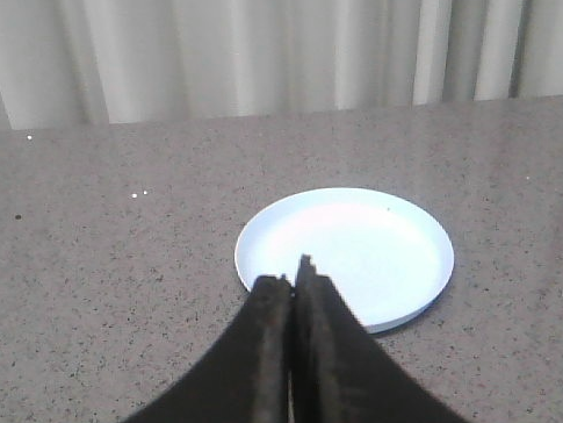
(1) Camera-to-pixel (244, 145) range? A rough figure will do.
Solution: Approximately 69 cm
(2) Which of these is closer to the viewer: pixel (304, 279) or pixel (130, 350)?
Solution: Pixel (304, 279)
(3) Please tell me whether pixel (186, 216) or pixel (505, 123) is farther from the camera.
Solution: Pixel (505, 123)
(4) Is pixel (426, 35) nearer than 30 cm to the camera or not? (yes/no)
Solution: No
